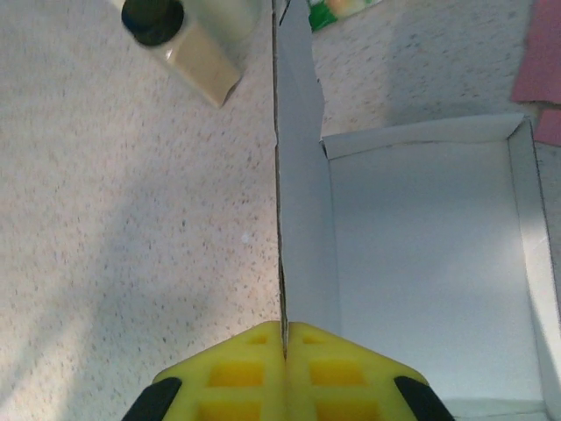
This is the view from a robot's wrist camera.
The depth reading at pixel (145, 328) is 31 centimeters.
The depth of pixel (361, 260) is 23 centimeters.
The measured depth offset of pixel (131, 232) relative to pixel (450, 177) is 10 centimeters.
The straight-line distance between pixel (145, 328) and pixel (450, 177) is 28 centimeters.
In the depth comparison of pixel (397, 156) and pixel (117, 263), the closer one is pixel (397, 156).
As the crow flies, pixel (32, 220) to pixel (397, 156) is 38 centimeters.
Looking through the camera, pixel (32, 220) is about 38 centimeters away.
